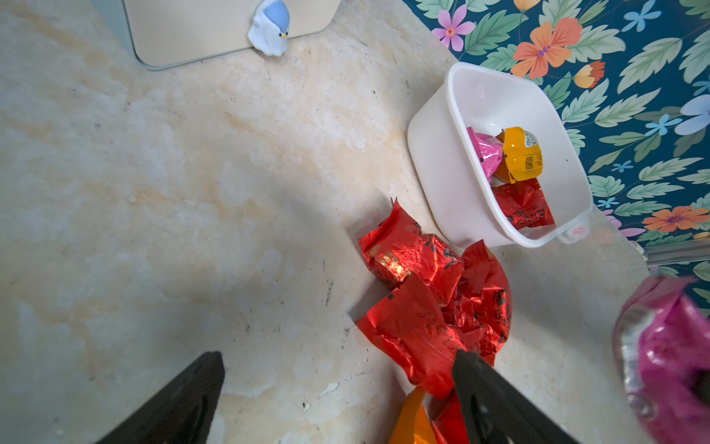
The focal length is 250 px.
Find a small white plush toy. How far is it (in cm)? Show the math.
Position in the image: (267, 34)
Opposite edges: (252, 25), (288, 29)
Size in pixels = √((288 − 252)² + (29 − 25)²) = 36 px
True size ≈ 2.4 cm
Depth = focal length × true size / size in pixels = 250 × 2.4 / 36 = 16.7 cm
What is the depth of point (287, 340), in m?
0.150
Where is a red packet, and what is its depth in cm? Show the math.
Position in the image: (400, 252)
Opposite edges: (376, 229), (452, 296)
Size in pixels = √((452 − 376)² + (296 − 229)²) = 101 px
True size ≈ 6.9 cm
Depth = focal length × true size / size in pixels = 250 × 6.9 / 101 = 17.1 cm
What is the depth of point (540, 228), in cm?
24.8
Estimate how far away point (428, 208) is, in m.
0.249
